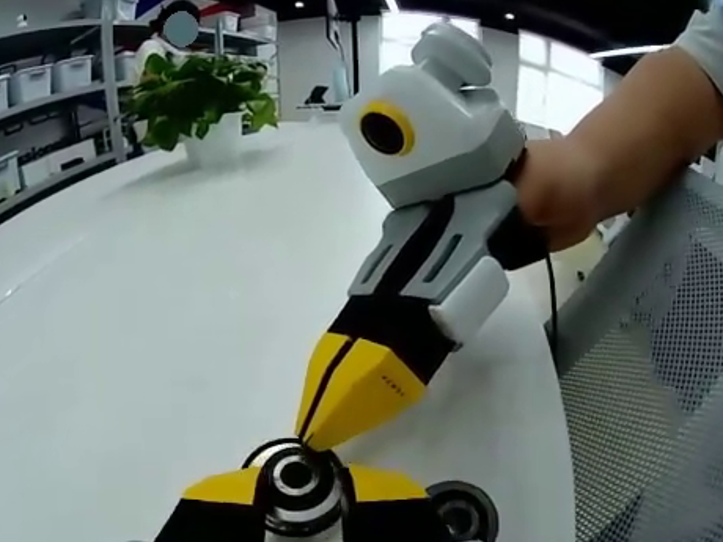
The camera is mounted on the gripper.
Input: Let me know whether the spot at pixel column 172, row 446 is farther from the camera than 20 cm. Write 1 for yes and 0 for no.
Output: 0
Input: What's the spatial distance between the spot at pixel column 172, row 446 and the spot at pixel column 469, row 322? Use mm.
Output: 154 mm.
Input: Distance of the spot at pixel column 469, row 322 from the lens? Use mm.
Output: 115 mm.
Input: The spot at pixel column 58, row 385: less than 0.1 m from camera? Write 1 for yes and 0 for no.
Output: 0
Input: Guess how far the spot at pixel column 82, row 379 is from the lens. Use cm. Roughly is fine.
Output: 16 cm.
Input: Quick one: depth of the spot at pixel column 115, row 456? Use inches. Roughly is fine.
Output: 5 in.
